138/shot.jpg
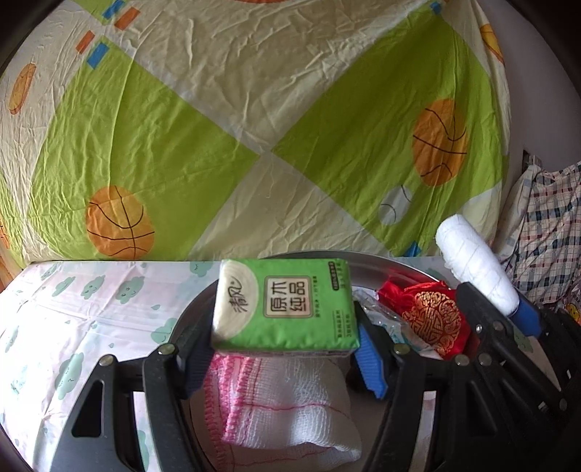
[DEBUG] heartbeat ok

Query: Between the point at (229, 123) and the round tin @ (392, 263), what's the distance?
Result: ~263mm
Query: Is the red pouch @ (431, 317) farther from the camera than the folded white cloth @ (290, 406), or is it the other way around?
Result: the red pouch
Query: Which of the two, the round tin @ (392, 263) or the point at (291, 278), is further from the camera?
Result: the round tin @ (392, 263)
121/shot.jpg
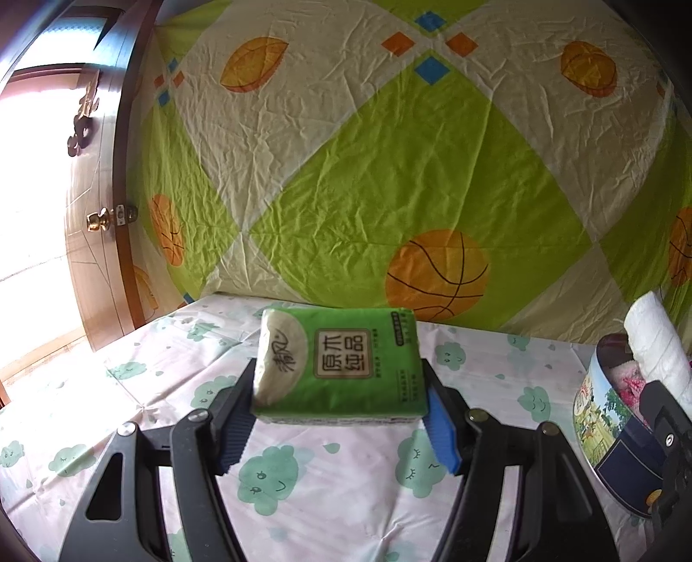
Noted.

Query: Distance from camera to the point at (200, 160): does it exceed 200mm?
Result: yes
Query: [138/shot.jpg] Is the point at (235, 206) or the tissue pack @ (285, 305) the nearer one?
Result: the tissue pack @ (285, 305)
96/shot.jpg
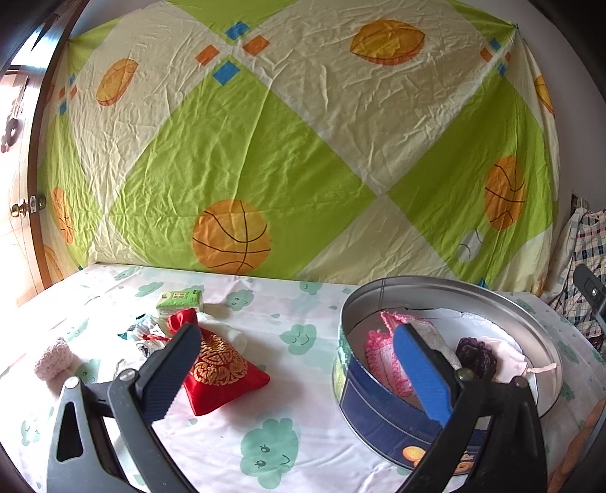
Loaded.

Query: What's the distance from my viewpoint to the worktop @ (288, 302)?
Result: ~366mm
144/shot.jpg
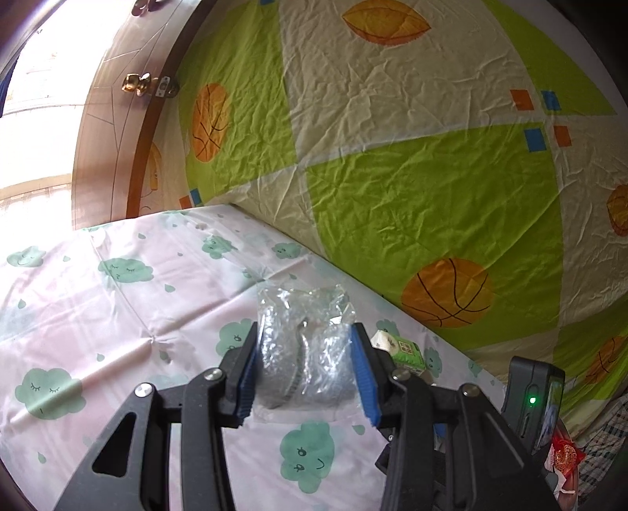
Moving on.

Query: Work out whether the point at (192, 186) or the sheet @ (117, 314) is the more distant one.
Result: the point at (192, 186)
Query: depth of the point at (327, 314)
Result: ~125mm
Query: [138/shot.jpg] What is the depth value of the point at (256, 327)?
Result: ~93mm
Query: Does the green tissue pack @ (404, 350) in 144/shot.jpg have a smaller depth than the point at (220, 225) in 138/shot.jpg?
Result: yes
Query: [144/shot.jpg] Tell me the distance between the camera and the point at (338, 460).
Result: ~148mm
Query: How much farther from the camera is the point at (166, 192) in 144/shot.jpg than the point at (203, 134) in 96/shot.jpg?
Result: 249mm
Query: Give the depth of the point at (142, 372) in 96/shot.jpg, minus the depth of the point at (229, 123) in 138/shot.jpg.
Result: -176mm
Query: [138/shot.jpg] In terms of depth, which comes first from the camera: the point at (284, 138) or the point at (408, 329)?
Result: the point at (408, 329)
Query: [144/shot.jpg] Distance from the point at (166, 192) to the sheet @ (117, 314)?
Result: ~533mm
